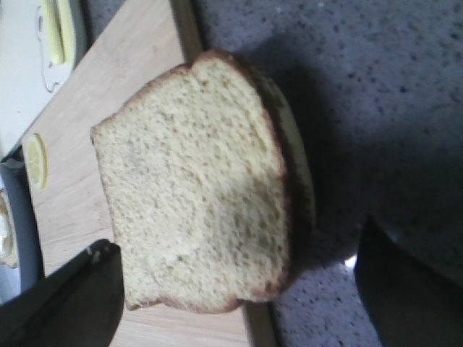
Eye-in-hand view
With depth held fixed, what translation aligns the gripper with the bread at (205, 173)?
1.4 centimeters left; 1.4 centimeters up
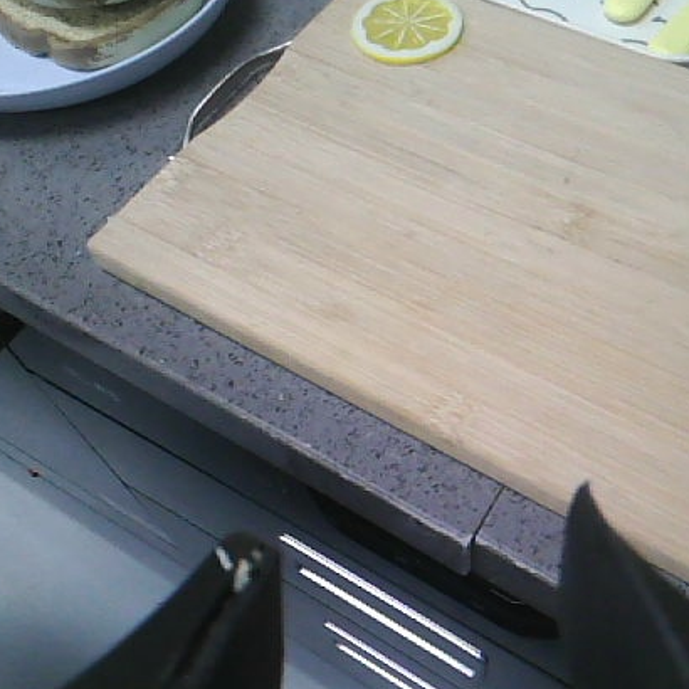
With depth held fixed, what translation aligns the gripper with the bread at (76, 36)?
A: 17.6 centimeters right; 7.7 centimeters up B: 17.6 centimeters left; 7.7 centimeters up C: 17.6 centimeters right; 7.7 centimeters down D: 17.6 centimeters left; 7.7 centimeters down
B
